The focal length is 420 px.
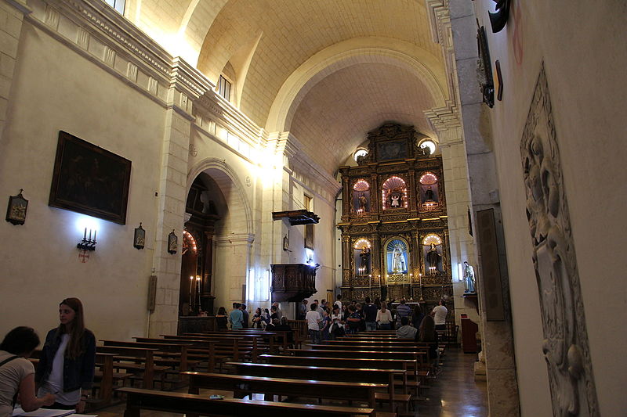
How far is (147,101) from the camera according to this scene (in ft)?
32.0

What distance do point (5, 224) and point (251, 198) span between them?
841cm

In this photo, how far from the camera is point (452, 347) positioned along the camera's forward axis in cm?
1255

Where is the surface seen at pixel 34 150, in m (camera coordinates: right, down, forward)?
(-4.64, -0.97, 7.05)

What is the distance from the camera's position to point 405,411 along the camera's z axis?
4848mm

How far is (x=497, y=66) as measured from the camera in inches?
127

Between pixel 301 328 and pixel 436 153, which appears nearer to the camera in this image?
pixel 301 328

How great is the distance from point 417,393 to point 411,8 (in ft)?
37.2

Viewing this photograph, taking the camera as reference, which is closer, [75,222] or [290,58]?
[75,222]

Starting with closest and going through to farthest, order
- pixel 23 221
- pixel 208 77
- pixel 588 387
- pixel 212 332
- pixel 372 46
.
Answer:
pixel 588 387
pixel 23 221
pixel 212 332
pixel 208 77
pixel 372 46

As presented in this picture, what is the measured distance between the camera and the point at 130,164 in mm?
9016

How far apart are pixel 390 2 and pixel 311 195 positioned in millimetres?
8576

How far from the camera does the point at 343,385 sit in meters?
3.47

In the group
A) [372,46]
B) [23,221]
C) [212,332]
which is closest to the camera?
[23,221]

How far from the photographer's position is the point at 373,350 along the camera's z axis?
22.7 ft

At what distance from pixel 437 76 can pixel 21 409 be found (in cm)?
1410

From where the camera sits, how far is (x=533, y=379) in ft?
9.34

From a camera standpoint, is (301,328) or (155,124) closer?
(155,124)

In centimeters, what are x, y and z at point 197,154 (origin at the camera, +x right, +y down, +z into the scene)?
(-323, -150, 1174)

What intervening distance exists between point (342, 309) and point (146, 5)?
454 inches

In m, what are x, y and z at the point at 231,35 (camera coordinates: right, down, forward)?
(-2.51, -5.31, 12.97)

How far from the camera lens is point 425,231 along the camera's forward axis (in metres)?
20.5

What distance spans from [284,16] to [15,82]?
29.3 ft
